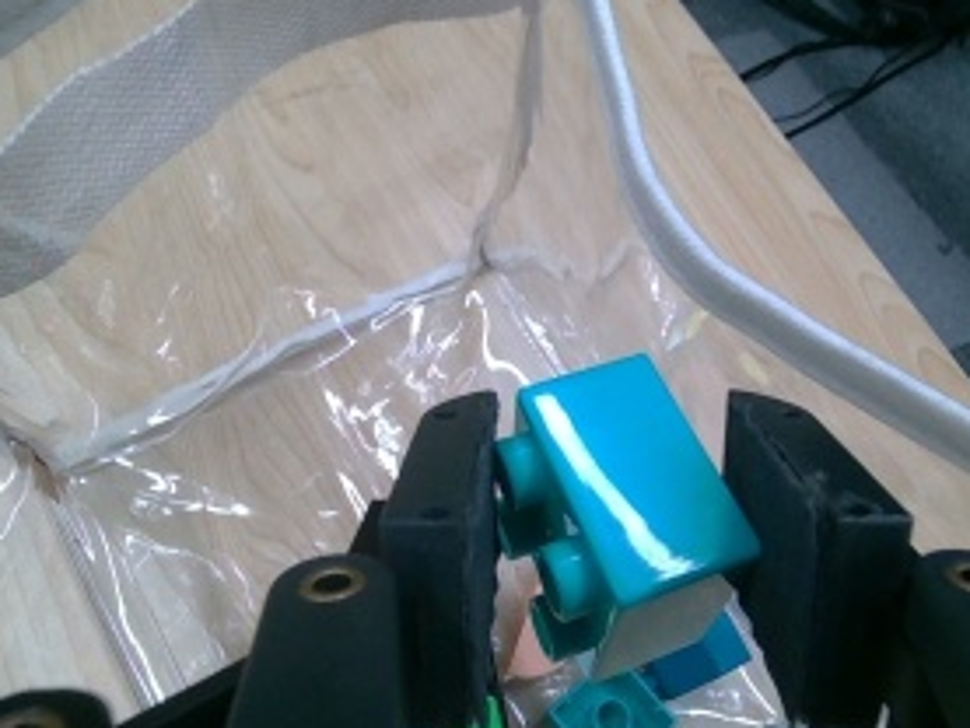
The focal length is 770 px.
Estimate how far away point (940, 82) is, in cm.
143.7
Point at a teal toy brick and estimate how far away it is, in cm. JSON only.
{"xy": [618, 512], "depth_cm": 9.0}
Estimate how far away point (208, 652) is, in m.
0.26
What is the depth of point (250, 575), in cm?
27.6
